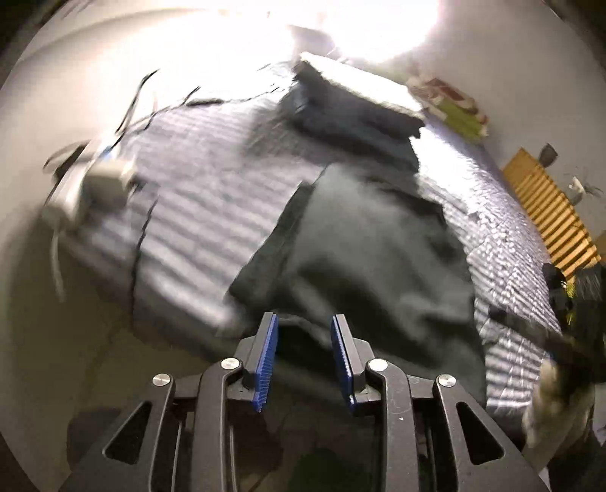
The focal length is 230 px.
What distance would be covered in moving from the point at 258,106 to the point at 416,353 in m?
0.48

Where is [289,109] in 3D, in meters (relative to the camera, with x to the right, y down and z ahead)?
(-0.025, -0.260, 0.358)

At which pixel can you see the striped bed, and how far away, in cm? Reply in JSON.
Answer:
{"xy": [197, 197], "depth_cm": 22.4}

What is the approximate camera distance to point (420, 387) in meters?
0.06

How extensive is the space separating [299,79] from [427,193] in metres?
0.32

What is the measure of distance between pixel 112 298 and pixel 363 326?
0.21 m

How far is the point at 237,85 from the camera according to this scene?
44.5 cm

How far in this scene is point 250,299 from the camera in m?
0.17

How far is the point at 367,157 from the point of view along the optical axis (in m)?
0.38

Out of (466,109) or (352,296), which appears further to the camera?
(466,109)

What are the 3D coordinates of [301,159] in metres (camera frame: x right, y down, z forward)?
(-0.003, -0.138, 0.314)

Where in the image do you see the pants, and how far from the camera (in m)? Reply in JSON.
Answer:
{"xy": [364, 242], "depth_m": 0.202}

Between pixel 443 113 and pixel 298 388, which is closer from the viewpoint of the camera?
pixel 298 388

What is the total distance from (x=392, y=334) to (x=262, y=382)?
134 millimetres

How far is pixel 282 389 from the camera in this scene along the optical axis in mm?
155

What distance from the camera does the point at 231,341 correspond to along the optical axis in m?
0.16

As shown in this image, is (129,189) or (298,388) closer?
(298,388)

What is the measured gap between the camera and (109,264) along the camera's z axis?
0.16m

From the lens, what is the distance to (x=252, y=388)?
0.07 m
